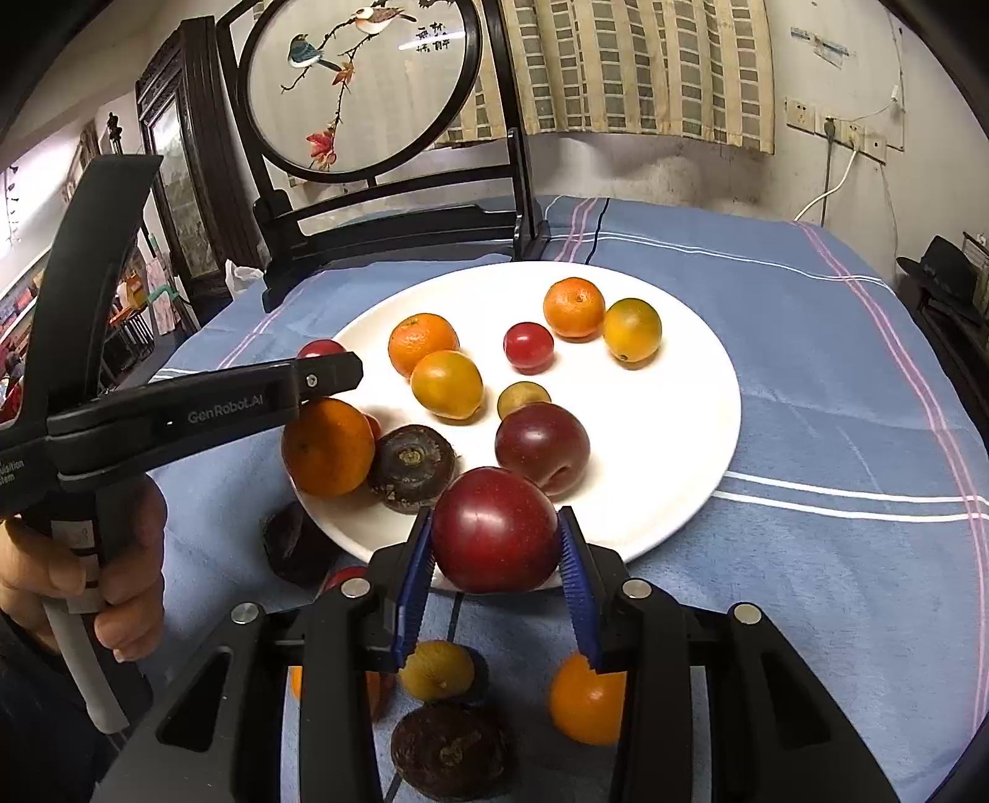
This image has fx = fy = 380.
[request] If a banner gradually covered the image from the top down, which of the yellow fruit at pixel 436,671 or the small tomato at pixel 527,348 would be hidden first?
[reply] The small tomato
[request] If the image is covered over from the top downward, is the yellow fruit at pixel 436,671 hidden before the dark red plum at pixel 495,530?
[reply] No
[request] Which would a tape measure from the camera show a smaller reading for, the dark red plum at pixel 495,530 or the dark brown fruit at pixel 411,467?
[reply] The dark red plum
